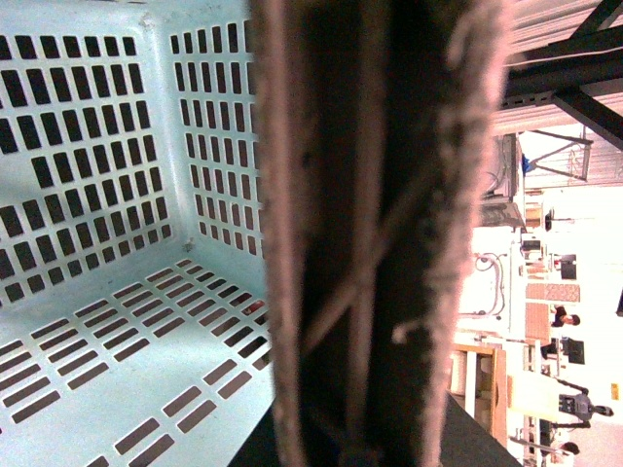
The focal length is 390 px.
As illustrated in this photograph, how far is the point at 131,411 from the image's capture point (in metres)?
0.232

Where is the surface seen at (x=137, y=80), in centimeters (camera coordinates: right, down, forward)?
(-13.0, -11.8, 28.9)

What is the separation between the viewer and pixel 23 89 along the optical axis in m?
0.238

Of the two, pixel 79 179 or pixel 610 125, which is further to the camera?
pixel 610 125

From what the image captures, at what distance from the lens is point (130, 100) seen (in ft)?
0.950

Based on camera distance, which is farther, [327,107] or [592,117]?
[592,117]

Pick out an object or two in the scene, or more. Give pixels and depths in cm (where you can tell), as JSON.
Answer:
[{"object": "blurred mauve bar", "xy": [380, 234]}, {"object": "slotted floor", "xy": [98, 399], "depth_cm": 23.7}]

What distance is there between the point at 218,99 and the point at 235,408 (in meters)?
0.208

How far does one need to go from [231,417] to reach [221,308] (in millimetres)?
94

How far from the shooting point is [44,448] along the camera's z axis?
0.211 m

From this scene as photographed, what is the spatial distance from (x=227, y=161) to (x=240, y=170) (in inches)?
0.61

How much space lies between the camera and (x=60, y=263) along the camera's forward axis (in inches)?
11.23

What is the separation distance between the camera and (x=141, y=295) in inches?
12.47

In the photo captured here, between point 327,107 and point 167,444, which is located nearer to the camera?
point 327,107

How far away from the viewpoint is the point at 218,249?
0.338 metres

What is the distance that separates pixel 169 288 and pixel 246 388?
4.84 inches

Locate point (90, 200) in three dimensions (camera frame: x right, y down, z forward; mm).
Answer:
(-165, -28, 288)

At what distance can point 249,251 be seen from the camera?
314mm
